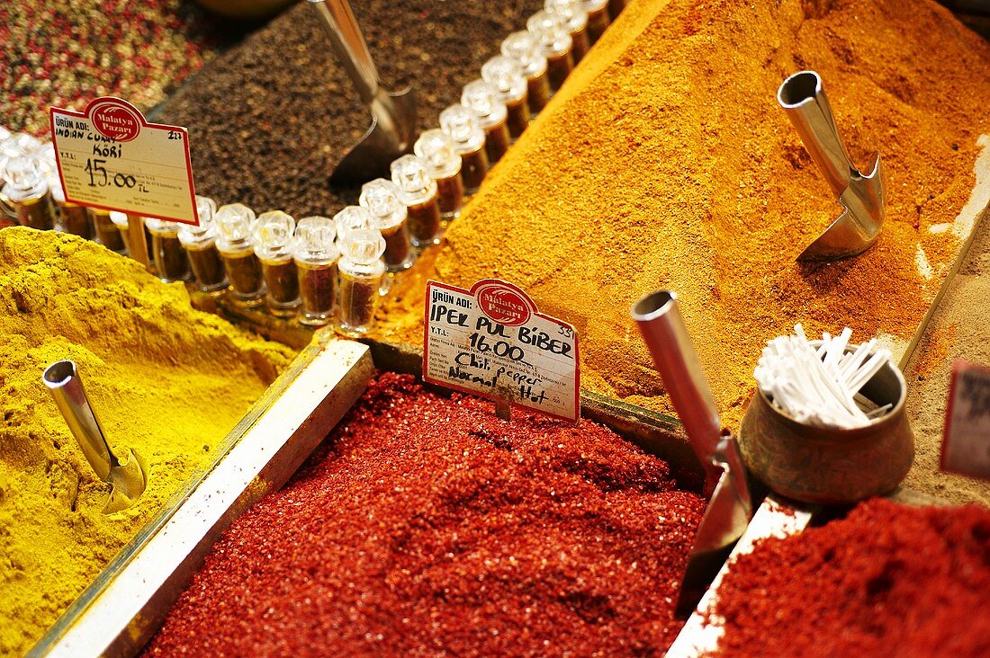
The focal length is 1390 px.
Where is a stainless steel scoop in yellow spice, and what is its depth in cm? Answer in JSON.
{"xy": [834, 170], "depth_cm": 135.3}
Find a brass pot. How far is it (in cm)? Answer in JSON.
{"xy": [831, 449], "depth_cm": 112.3}
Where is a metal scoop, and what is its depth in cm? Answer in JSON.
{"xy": [704, 441], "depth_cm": 113.5}
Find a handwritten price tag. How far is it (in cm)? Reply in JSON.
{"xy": [500, 349], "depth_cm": 126.2}
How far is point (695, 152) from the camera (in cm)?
146.4
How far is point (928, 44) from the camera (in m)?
1.698
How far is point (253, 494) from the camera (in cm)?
129.9
